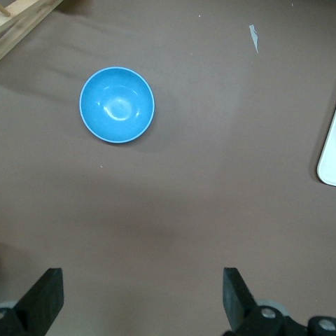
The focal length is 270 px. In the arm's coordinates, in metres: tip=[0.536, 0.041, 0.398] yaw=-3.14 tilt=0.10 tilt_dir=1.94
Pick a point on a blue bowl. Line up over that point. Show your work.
Blue bowl: at (117, 104)
Where the gripper would land: (149, 165)
Offset right in the image ≈ -0.057 m
Offset up in the image ≈ 0.122 m
Image right, in the arm's axes = (cos(yaw), sin(yaw)) = (cos(-3.14), sin(-3.14)) = (-1.000, -0.002)
Image up, in the arm's axes = (-sin(yaw), cos(yaw)) = (0.002, -1.000)
Move = offset right · image right + offset up · image up = -0.057 · (-1.000, -0.002) + 0.122 · (0.002, -1.000) = (0.057, -0.122) m
Goal = tip + move = (0.536, 0.041) + (0.057, -0.122) = (0.593, -0.081) m
Length of the move = √(0.057² + (-0.122)²) = 0.135 m
Lined up before the move (within 0.02 m)? 0.135 ≥ 0.02, so no
